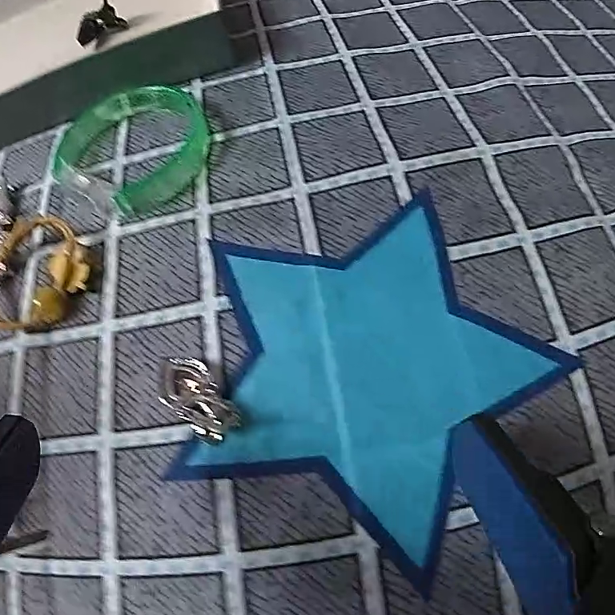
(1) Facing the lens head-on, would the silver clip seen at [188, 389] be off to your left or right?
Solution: right
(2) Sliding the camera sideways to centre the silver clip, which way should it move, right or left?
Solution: left
